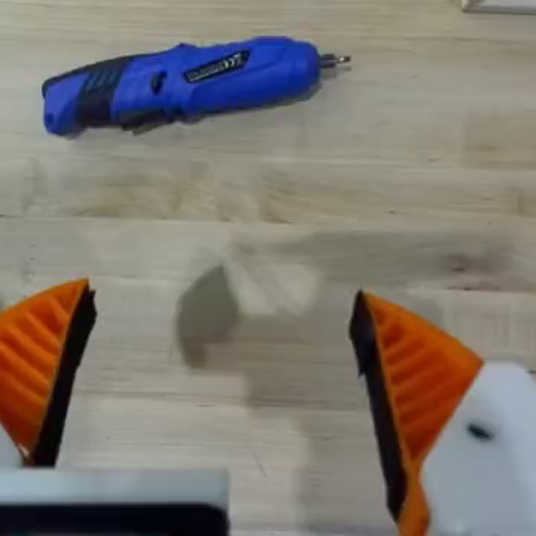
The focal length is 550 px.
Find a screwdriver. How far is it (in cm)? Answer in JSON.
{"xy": [177, 82], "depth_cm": 38.7}
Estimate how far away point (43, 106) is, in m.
0.404
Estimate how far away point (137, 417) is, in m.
0.413
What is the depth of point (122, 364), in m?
0.416
